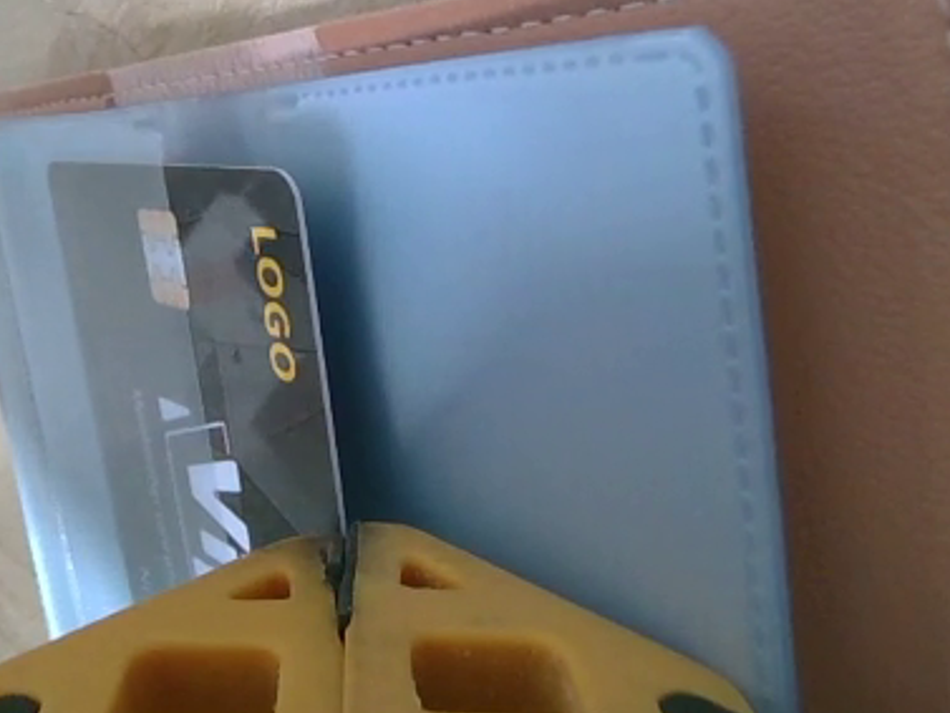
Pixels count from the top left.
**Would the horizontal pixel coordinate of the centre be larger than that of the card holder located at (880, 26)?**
no

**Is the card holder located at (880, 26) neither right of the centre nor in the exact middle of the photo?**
no

